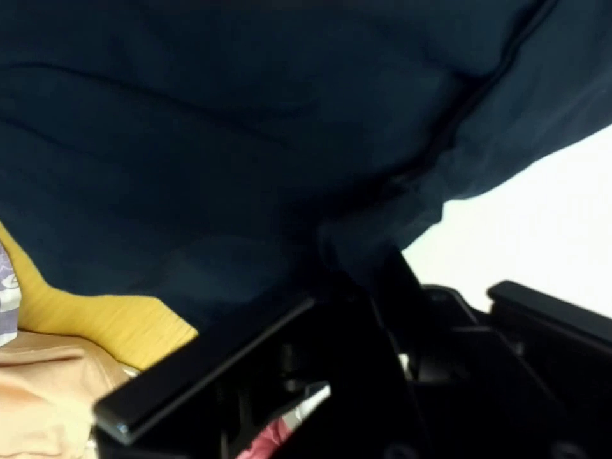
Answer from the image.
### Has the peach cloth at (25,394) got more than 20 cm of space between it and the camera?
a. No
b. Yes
b. Yes

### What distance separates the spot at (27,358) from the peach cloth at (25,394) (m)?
0.022 m

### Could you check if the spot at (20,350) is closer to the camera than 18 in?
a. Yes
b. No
a. Yes

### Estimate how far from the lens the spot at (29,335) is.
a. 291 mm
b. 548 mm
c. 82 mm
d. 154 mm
a. 291 mm

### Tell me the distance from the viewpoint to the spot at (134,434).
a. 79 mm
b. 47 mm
a. 79 mm

